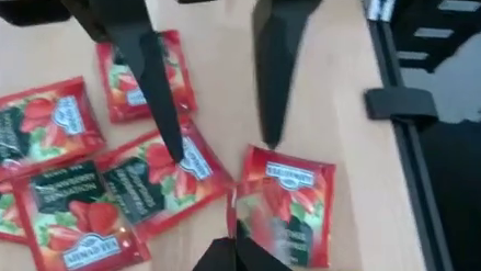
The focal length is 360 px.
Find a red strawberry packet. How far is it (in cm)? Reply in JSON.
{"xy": [41, 132], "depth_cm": 23.9}
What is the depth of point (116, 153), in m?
0.24
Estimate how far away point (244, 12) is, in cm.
30.0
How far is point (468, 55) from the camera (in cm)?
132.8
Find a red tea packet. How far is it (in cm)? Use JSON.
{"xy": [84, 243], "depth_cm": 21.4}
